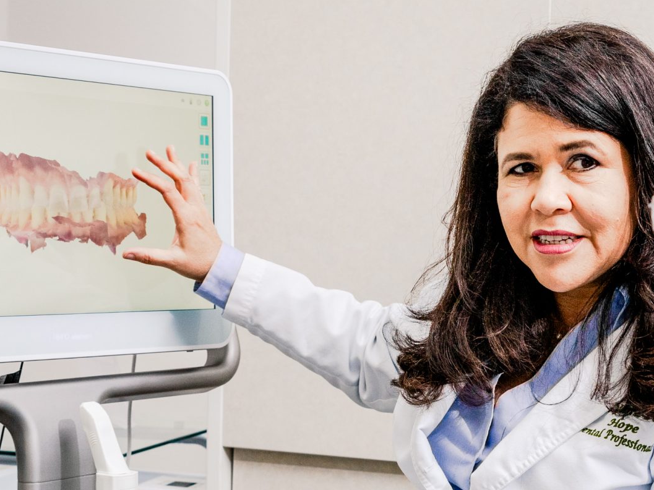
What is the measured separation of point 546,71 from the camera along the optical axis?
1310 millimetres

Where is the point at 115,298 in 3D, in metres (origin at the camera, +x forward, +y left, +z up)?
(1.44, 0.26, -0.07)

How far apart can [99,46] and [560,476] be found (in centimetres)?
188

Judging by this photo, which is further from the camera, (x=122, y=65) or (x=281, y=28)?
(x=281, y=28)

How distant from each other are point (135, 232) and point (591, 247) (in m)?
0.57

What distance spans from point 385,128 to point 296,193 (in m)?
0.21

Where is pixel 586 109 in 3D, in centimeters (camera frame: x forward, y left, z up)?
(128, -30, 16)

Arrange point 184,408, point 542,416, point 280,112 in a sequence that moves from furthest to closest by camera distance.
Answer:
point 184,408 > point 280,112 > point 542,416

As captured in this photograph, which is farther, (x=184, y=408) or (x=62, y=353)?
(x=184, y=408)

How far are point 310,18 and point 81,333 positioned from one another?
932 mm

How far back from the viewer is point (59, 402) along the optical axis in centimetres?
137

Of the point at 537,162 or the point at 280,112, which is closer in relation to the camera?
the point at 537,162

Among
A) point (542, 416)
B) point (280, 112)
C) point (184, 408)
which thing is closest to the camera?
point (542, 416)

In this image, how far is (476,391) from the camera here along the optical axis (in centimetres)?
136

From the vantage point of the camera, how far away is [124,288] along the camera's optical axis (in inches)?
57.0

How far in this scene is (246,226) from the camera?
2159mm

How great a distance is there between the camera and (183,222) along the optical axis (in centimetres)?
147

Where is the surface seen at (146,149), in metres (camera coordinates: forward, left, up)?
(1.46, 0.22, 0.12)

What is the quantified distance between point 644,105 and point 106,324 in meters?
0.70

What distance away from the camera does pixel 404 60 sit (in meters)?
2.05

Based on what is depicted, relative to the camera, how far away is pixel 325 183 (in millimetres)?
2096

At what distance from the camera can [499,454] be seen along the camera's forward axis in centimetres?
128

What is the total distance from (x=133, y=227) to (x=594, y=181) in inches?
22.8
